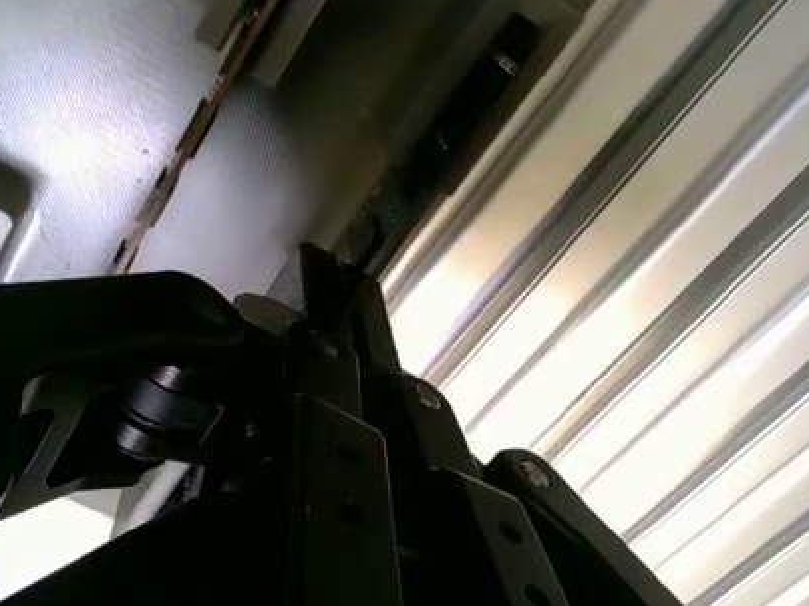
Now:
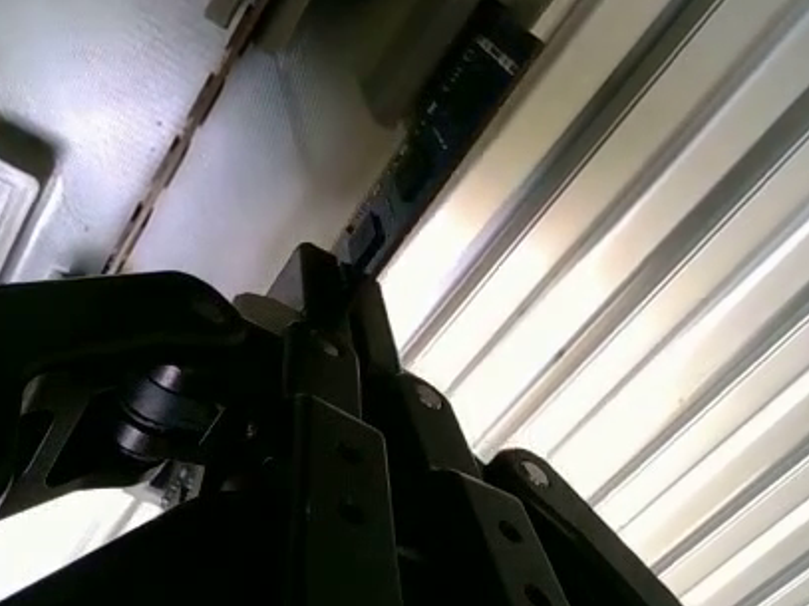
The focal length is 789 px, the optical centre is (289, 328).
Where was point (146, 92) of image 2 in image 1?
[130, 117]
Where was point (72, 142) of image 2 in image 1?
[49, 172]
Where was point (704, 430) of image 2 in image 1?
[737, 475]
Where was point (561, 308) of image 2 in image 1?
[586, 349]
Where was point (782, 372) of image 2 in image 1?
out of view
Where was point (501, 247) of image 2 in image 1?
[522, 284]
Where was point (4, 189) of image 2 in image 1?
out of view
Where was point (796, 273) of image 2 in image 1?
out of view
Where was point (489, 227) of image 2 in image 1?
[510, 263]
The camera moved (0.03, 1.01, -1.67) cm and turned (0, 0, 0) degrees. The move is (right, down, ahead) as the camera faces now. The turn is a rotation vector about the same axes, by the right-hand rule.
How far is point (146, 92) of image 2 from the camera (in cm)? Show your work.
Match in image 1: (130, 117)
Lens distortion: small
Without the rotation = (130, 117) rotated by (0, 0, 0) degrees = (130, 117)
Disparity in y = 117 - 92 = 25 px
Pixels from centre = 117 - 328 = -211 px
Depth = (focal length × move down - pixels from centre × move ahead) / disparity = (789 × 1.01 - (-211) × (-1.67)) / 25 = (796.89 - 352.37) / 25 = 444.52 / 25 = 17.8 cm
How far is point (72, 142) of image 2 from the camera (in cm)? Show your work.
Match in image 1: (49, 172)
Lens distortion: small
Without the rotation = (49, 172) rotated by (0, 0, 0) degrees = (49, 172)
Disparity in y = 172 - 142 = 30 px
Pixels from centre = 172 - 328 = -156 px
Depth = (focal length × move down - pixels from centre × move ahead) / disparity = (789 × 1.01 - (-156) × (-1.67)) / 30 = (796.89 - 260.52) / 30 = 536.37 / 30 = 17.9 cm
